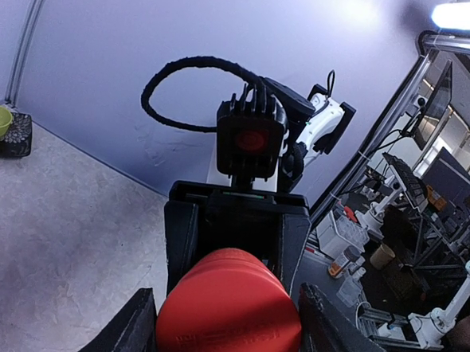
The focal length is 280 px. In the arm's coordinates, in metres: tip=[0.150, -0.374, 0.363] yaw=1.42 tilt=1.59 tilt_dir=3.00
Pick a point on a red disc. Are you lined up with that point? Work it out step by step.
Red disc: at (229, 304)
Spot straight below the gripper: (227, 300)
Error right in the picture ≈ -0.004 m
Error up in the picture ≈ -0.009 m
Picture right, in the arm's axes = (cos(yaw), sin(yaw)) = (cos(1.42), sin(1.42)) = (0.150, 0.989)
Picture up, in the arm's axes = (-sin(yaw), cos(yaw)) = (-0.989, 0.150)
Move = error right · picture right + error up · picture up = -0.004 · (0.150, 0.989) + (-0.009) · (-0.989, 0.150) = (0.008, -0.005) m
New position = tip + move = (0.150, -0.374) + (0.008, -0.005) = (0.158, -0.379) m
Distance to move = √(0.008² + (-0.005)²) = 0.009 m
Lined up (within 0.02 m)? 0.009 < 0.02, so yes
